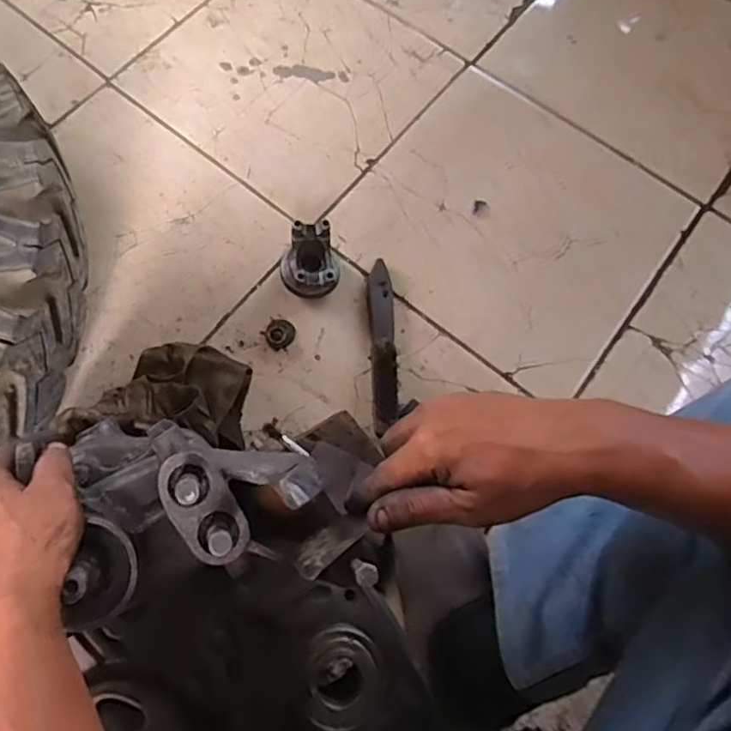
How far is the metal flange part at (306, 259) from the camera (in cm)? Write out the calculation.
Endpoints: (309, 223), (309, 299)
Actual size ≈ 9.8 cm
Size in pixels = 299 − 223 = 76 px
Focal length ≈ 620 px
Depth = focal length × actual size ÷ size in pixels = 620 × 9.8 ÷ 76 = 79.9 cm
